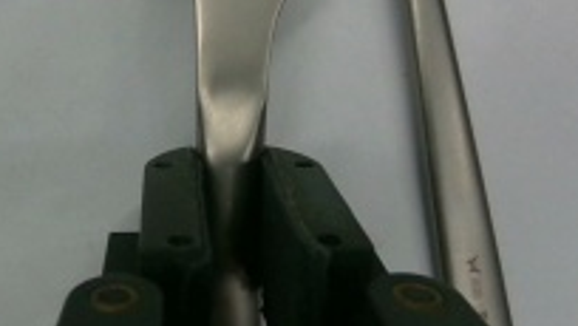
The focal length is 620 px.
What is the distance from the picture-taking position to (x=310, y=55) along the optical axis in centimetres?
12.2

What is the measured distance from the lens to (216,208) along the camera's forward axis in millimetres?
94

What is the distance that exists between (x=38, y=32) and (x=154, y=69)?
0.076 ft

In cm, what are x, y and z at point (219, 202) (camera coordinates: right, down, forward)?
(-1.1, 0.6, 9.4)

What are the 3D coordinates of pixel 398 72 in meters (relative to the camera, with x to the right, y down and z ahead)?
(0.021, -0.018, 0.126)

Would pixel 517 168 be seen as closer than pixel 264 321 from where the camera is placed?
No

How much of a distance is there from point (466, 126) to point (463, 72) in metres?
0.011

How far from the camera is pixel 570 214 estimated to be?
13.6cm

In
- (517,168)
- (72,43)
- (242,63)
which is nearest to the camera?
(242,63)

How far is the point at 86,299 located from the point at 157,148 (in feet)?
0.185

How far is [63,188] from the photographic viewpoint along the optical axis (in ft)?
0.374

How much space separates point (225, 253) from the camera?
94mm

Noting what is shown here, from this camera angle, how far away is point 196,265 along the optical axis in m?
0.071

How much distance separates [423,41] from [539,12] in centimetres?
2.4

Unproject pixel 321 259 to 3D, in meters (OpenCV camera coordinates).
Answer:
(0.003, 0.011, 0.074)

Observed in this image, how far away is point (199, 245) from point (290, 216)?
1.4cm

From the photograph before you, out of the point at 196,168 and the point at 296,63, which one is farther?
the point at 296,63

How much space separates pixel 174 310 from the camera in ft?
0.233

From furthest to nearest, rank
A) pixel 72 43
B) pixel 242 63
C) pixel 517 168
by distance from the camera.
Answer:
pixel 517 168 → pixel 72 43 → pixel 242 63

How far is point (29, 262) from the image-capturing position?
0.113 m

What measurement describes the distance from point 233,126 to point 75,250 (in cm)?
4.6

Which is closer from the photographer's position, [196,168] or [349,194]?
[196,168]

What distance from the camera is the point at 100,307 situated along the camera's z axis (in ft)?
0.208
